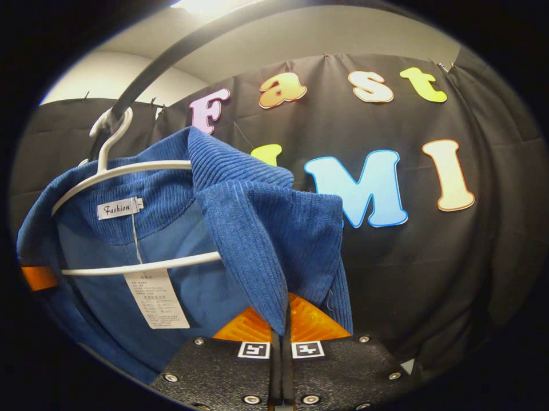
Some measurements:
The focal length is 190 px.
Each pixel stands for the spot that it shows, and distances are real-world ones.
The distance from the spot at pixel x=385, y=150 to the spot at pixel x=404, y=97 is 328 millimeters.
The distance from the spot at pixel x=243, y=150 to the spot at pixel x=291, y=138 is 211 millimeters.
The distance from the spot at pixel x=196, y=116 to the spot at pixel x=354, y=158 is 832 millimeters.
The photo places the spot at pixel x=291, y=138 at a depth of 661 millimeters.
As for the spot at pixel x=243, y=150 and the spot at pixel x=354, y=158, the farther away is the spot at pixel x=243, y=150.
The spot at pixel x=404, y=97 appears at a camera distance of 476 millimeters.
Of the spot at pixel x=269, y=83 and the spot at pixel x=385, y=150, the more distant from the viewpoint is the spot at pixel x=269, y=83.
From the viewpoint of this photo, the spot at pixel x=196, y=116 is 824 millimeters away.
